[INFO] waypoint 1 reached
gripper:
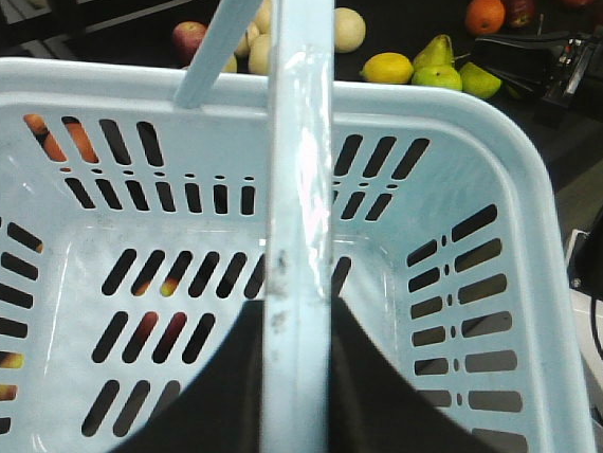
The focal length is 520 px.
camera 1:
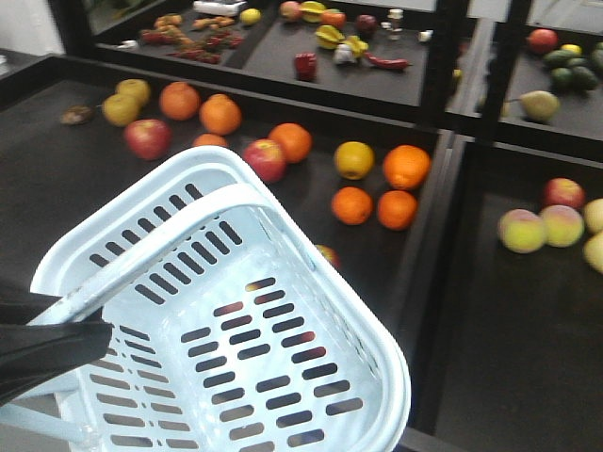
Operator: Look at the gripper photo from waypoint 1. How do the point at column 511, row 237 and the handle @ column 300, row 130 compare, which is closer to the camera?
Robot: The handle @ column 300, row 130.
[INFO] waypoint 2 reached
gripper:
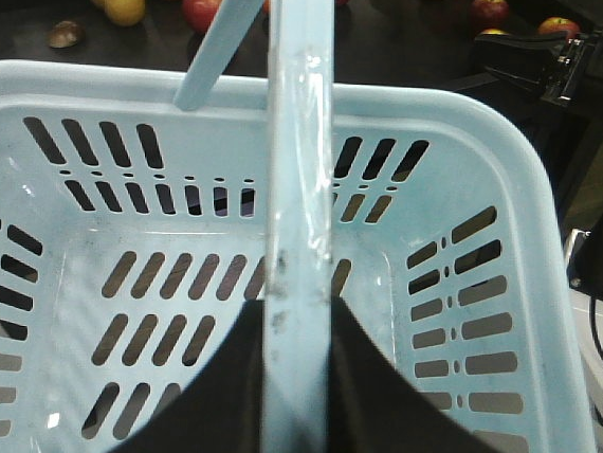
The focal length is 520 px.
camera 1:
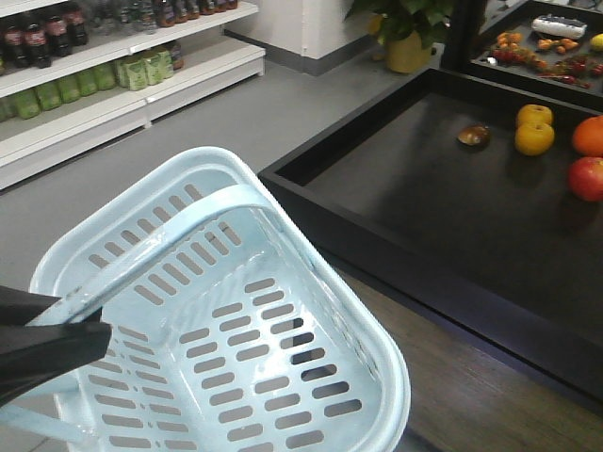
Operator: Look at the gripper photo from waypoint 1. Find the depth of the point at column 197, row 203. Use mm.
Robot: 332 mm.
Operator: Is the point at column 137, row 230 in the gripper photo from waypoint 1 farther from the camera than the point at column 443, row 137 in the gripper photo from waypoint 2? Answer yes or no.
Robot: Yes.
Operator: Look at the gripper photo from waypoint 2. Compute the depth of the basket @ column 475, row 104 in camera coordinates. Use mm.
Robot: 229 mm.
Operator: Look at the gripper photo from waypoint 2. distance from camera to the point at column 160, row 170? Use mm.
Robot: 280 mm.
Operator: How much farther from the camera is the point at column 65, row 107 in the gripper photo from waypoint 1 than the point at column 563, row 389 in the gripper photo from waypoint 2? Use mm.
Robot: 34 mm.
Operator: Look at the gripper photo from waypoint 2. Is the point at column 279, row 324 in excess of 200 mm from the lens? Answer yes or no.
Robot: No.
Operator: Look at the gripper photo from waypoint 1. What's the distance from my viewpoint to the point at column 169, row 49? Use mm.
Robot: 1006 mm.
